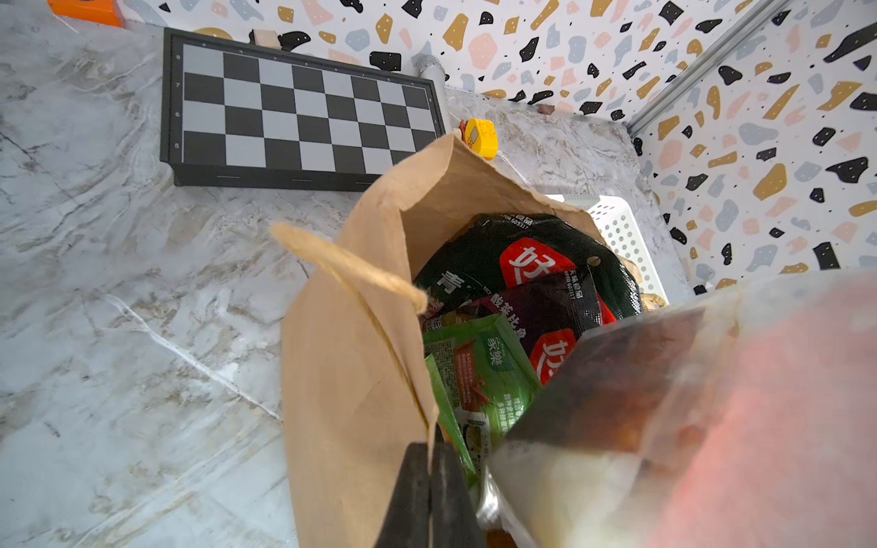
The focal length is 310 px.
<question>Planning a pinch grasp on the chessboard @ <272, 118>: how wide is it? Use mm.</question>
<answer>183 mm.</answer>
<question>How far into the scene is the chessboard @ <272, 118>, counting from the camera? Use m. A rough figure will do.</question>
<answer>0.38 m.</answer>
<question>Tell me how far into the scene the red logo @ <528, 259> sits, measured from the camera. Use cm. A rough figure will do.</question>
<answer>23 cm.</answer>
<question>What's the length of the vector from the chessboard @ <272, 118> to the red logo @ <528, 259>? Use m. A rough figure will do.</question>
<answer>0.35 m.</answer>
